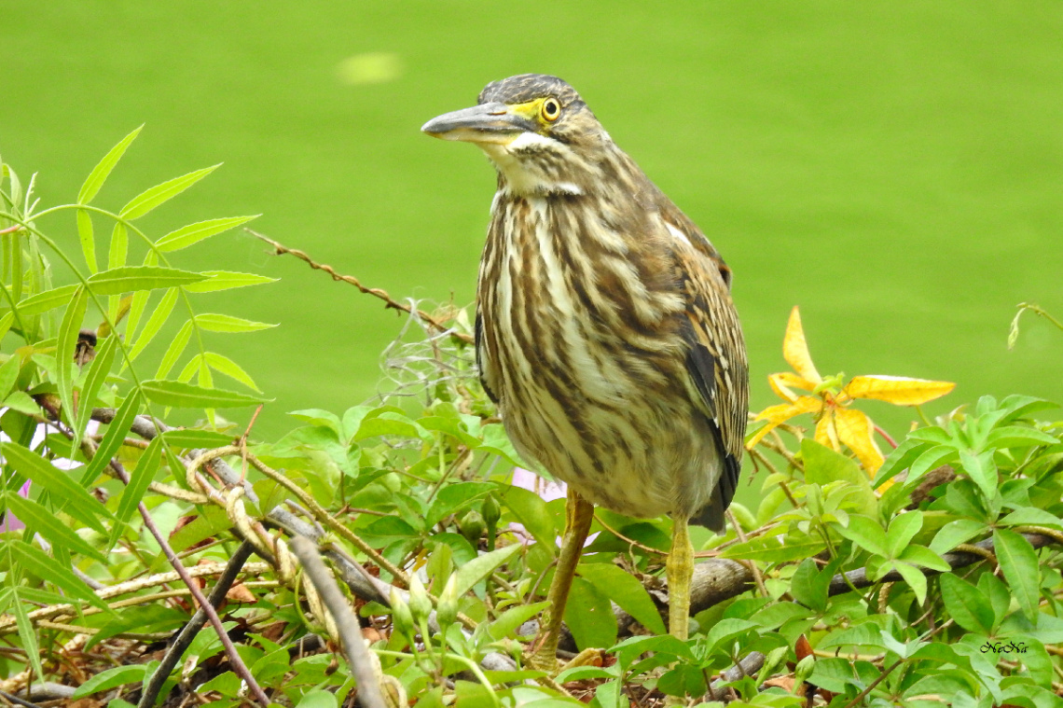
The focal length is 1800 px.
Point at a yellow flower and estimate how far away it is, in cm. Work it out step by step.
Location: (837, 398)
Opposite edges: (767, 381), (944, 395)
Span in the image = sqrt((944 - 767)**2 + (395 - 381)**2) = 178 px
Real span ~ 8.7 cm
Distance from the camera = focal length * real span / span in the image = 1800 * 8.7 / 178 = 88.0 cm
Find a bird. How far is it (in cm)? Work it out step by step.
Location: (600, 328)
Opposite edges: (528, 74), (684, 639)
Span in the image = sqrt((684 - 528)**2 + (639 - 74)**2) = 586 px
Real span ~ 27.6 cm
Distance from the camera = focal length * real span / span in the image = 1800 * 27.6 / 586 = 84.8 cm
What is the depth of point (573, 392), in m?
0.839
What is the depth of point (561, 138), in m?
0.843
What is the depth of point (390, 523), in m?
0.775
